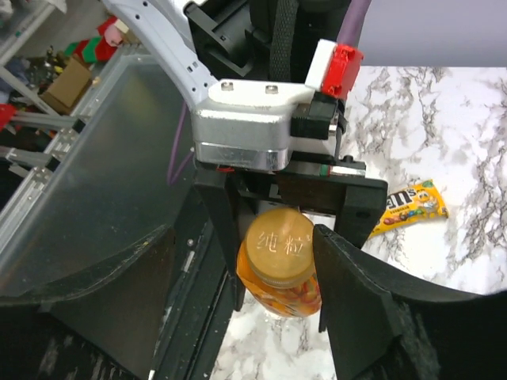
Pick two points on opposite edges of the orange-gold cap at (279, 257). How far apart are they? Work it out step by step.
Physical size ≈ 4.1 cm
Opposite edges: (278, 208), (281, 287)
Size in pixels = √((281 - 278)² + (287 - 208)²) = 79 px
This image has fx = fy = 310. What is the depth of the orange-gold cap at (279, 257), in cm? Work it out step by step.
Distance = focal length · physical size / size in pixels = 310 · 4.1 / 79 = 16.1 cm
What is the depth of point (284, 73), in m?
0.185
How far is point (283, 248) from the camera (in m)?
0.157
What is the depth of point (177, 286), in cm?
50.6
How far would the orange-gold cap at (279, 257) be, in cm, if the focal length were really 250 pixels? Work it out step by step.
Distance = focal length · physical size / size in pixels = 250 · 4.1 / 79 = 13.0 cm
